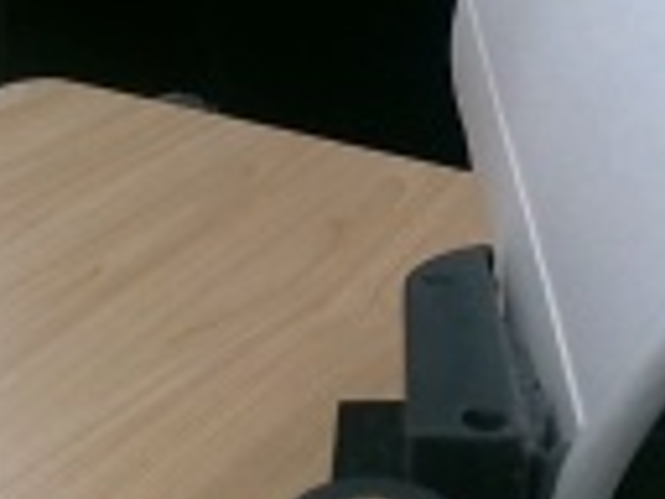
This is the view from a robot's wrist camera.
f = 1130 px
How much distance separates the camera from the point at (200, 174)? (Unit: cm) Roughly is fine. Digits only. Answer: 50
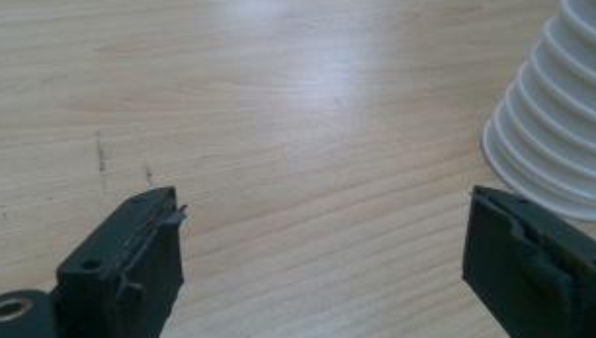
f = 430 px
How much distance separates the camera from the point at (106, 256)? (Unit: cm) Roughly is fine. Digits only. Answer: 7
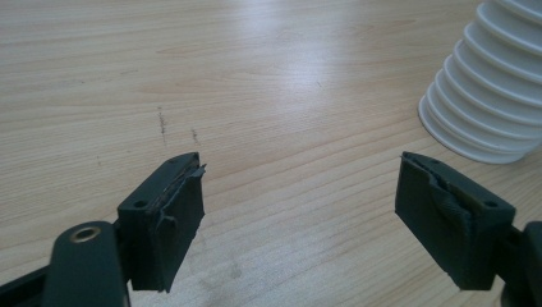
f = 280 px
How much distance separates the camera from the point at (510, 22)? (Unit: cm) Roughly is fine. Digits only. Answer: 16
